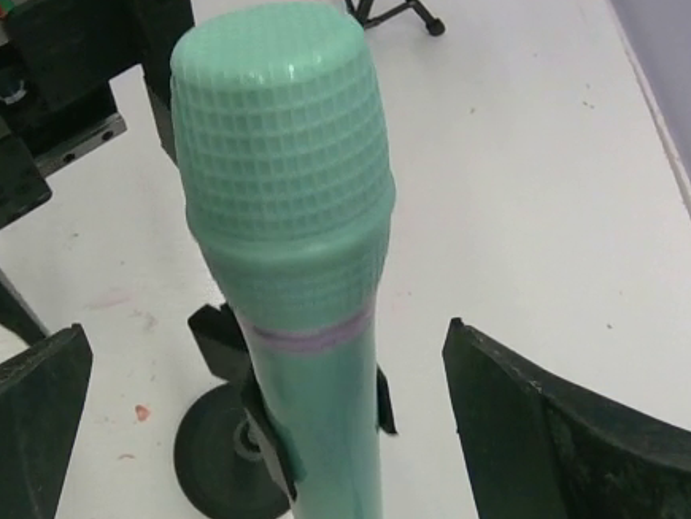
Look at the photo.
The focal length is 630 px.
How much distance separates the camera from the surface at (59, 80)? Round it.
22 centimetres, roughly.
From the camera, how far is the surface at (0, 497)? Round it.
About 10 centimetres.
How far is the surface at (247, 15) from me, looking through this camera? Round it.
12 centimetres from the camera.
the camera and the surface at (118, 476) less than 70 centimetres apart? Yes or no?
Yes
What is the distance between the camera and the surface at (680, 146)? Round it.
Roughly 68 centimetres from the viewpoint.
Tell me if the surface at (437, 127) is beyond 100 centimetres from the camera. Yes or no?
No
